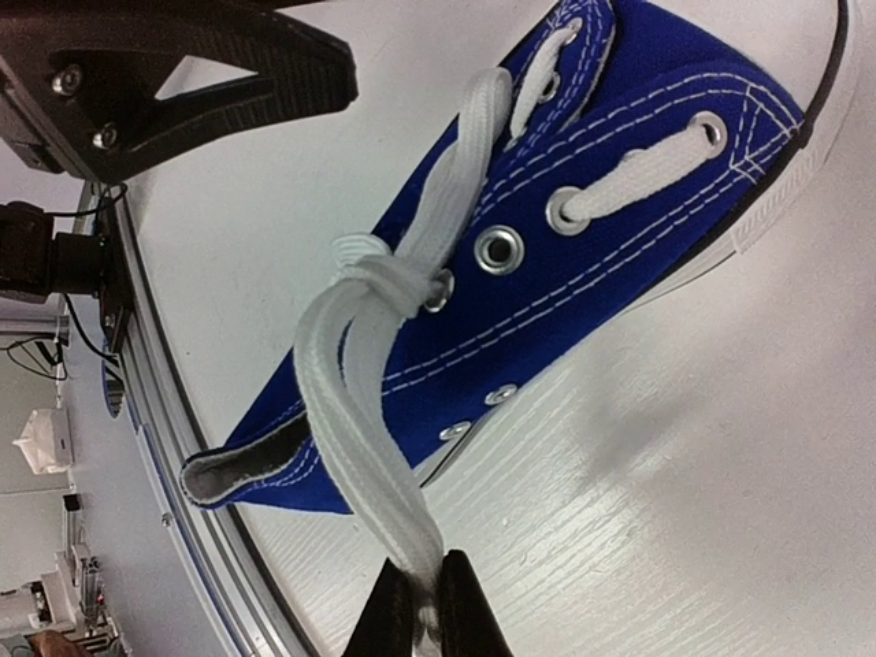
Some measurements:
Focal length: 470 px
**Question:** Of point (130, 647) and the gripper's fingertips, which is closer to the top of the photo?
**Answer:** the gripper's fingertips

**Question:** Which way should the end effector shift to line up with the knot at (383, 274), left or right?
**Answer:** left

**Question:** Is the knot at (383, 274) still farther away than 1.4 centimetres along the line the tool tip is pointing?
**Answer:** yes

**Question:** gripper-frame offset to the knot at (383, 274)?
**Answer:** left by 1.1 centimetres, up by 5.7 centimetres and forward by 2.6 centimetres

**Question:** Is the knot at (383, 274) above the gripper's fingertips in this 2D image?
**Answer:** yes

